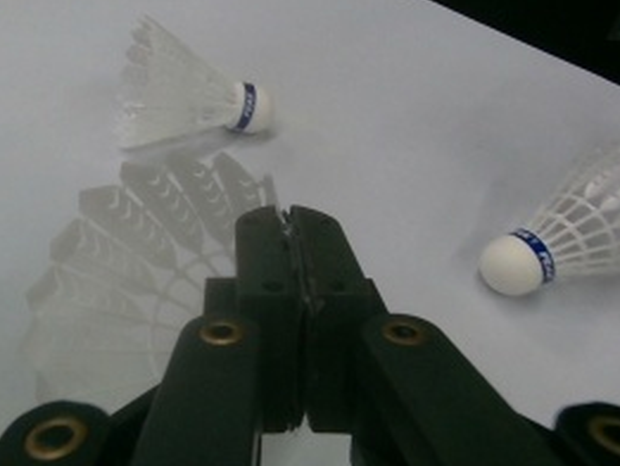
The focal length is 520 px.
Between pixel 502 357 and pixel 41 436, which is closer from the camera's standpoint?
pixel 41 436

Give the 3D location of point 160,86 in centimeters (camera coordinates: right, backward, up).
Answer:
(-6.8, -22.4, 6.6)

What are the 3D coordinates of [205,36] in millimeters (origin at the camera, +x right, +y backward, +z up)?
(-71, -340, 133)

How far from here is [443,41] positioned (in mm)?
407

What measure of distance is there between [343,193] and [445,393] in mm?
206

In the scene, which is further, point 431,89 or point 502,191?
point 431,89

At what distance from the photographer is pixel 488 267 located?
0.24 meters

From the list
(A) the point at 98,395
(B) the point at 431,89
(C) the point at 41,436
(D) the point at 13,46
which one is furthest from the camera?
(B) the point at 431,89

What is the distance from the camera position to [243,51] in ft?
1.11

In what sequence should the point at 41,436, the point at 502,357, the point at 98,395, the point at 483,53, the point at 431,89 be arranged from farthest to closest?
the point at 483,53 → the point at 431,89 → the point at 502,357 → the point at 98,395 → the point at 41,436

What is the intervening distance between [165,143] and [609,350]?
0.22 meters

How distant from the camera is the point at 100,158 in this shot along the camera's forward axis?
0.24 m

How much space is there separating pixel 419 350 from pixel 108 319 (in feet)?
0.40

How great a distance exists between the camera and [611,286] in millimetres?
268

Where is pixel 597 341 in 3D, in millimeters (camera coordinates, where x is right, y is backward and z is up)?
(122, -243, -46)

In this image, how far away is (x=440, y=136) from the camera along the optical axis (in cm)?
31.9

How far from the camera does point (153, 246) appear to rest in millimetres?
172

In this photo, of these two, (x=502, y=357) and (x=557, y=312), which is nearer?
(x=502, y=357)

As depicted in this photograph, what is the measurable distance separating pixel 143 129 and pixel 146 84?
0.095ft

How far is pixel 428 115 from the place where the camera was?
13.10 inches

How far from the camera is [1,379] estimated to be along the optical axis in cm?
16.3

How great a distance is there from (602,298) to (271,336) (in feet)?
0.75

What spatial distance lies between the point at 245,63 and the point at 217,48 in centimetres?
2.3
